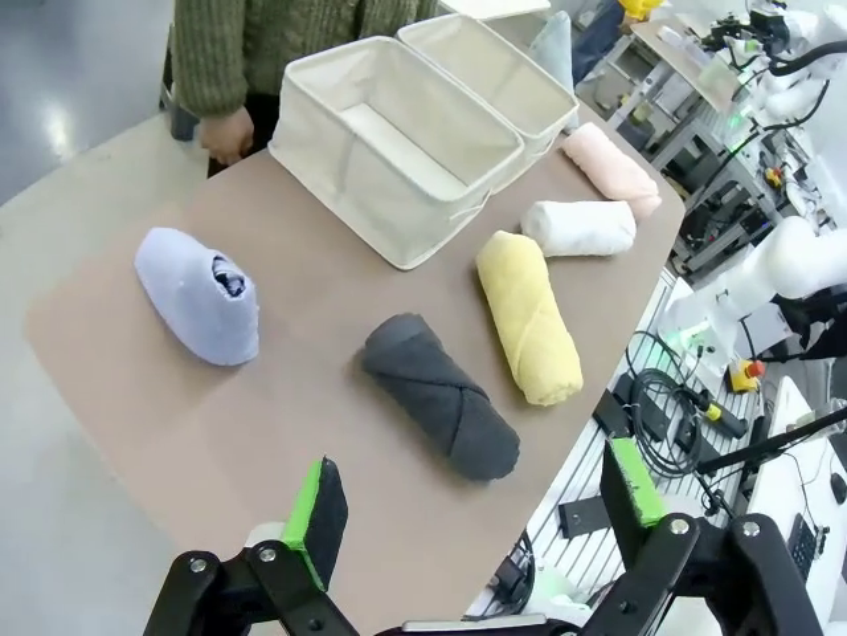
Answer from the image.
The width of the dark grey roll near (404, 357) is 0.07m.
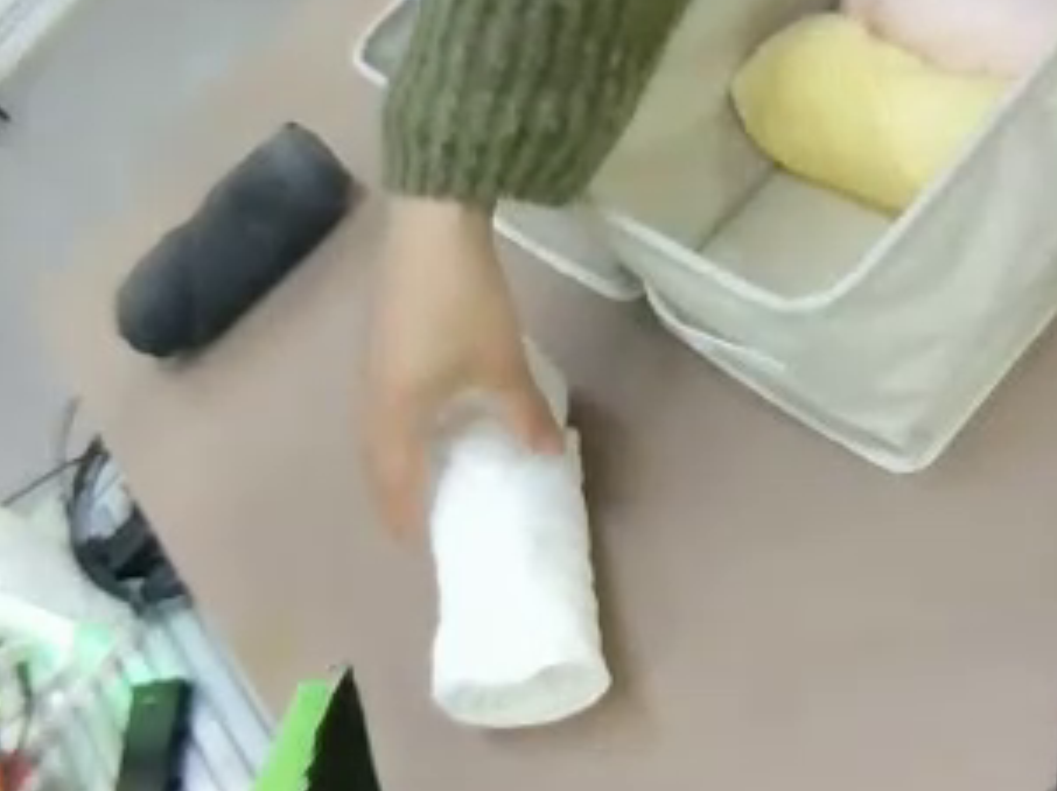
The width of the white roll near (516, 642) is 0.07m.
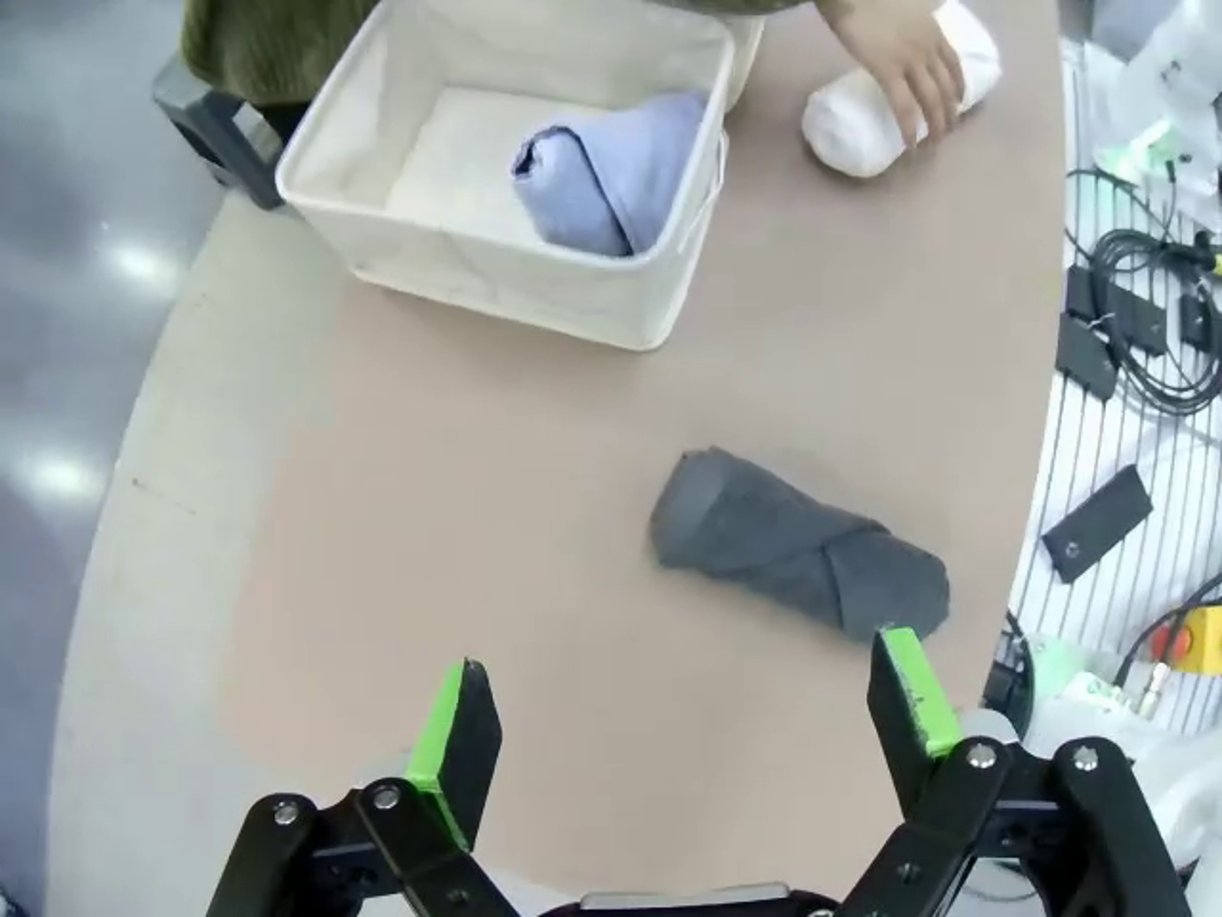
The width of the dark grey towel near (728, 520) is 0.07m.
